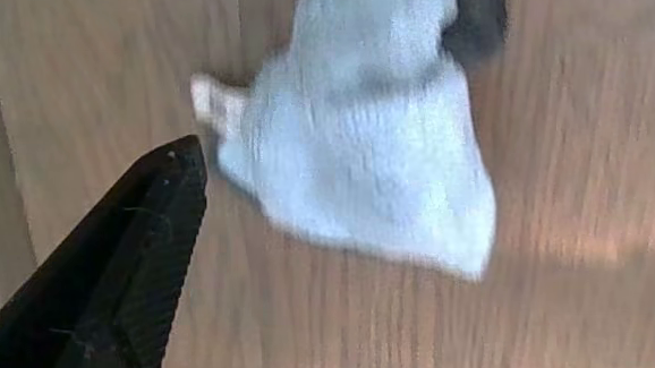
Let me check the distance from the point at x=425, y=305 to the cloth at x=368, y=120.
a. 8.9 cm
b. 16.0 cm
b. 16.0 cm
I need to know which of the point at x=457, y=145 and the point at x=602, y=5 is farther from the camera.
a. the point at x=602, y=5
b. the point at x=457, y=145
a. the point at x=602, y=5
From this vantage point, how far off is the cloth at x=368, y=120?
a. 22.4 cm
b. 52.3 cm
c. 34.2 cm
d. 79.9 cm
a. 22.4 cm
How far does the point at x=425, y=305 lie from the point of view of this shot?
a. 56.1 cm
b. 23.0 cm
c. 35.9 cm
c. 35.9 cm
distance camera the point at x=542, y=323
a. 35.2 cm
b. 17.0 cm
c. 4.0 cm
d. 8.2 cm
a. 35.2 cm
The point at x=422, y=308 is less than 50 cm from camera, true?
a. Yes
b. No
a. Yes
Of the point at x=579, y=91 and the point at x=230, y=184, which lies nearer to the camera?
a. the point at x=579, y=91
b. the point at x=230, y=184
a. the point at x=579, y=91
